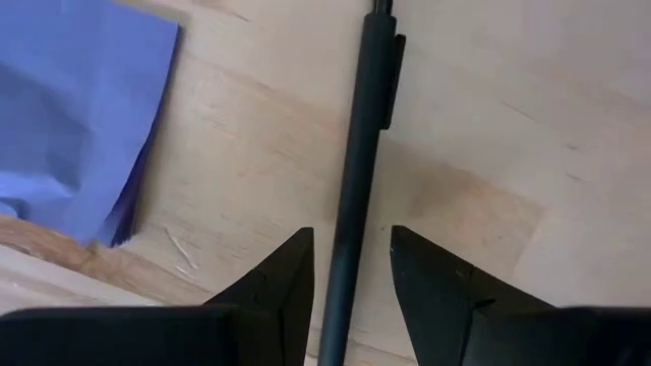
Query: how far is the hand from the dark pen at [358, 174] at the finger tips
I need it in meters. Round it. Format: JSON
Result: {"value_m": 0.02}
